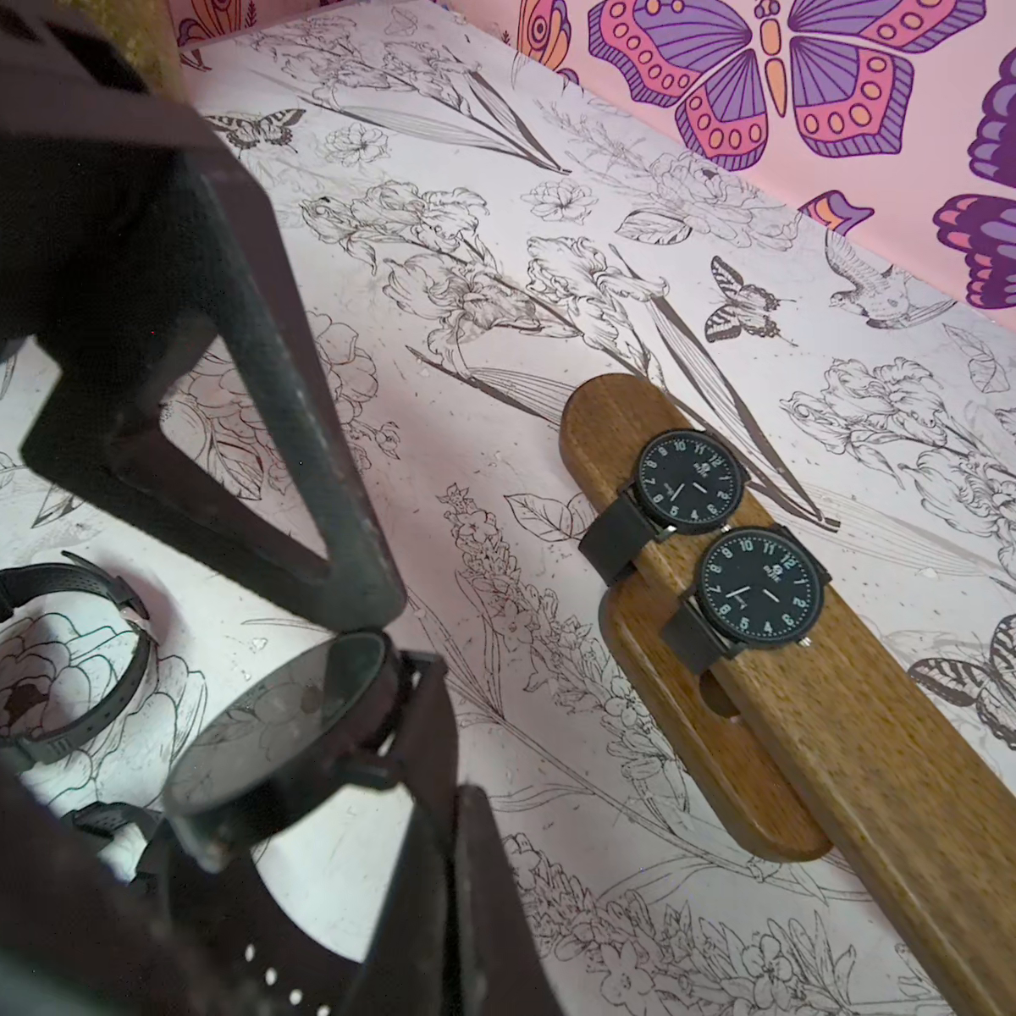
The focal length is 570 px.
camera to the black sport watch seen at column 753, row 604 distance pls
7.9 inches
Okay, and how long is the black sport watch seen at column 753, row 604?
2.3 inches
